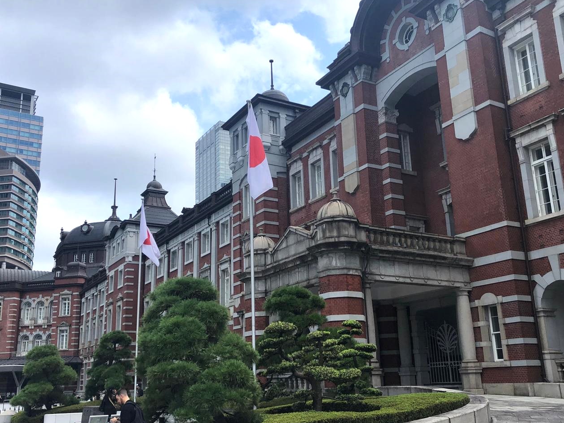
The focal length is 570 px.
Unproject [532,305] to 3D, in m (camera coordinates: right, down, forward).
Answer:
(8.03, 3.00, 18.36)

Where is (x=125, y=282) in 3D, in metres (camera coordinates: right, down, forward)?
(-13.80, 6.22, 49.92)

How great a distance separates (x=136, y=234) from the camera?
50939 millimetres

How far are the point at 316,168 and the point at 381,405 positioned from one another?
60.6 ft

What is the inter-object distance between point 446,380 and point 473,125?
9.61 metres

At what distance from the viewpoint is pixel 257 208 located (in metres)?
31.2

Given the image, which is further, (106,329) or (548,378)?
(106,329)

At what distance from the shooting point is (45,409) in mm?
25685

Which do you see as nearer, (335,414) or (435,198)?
(335,414)

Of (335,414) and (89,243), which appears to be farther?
(89,243)

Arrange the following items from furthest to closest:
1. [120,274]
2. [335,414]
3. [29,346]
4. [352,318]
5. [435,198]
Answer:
[29,346] > [120,274] > [435,198] > [352,318] > [335,414]

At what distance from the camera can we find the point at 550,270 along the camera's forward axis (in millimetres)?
18029

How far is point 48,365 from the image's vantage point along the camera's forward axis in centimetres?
2491

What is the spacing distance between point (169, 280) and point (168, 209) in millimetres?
44334

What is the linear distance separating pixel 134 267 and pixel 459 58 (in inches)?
1439

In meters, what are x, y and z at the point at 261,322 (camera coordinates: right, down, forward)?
(-0.84, 4.53, 23.25)

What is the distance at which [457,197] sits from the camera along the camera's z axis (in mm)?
20728

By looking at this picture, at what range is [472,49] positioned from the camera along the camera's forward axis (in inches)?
811

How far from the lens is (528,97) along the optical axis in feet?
63.7

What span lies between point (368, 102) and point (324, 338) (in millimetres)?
14828

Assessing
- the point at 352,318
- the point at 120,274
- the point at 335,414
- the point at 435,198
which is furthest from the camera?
the point at 120,274

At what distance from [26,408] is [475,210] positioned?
20.1 m

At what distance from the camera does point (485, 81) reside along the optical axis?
65.7 ft
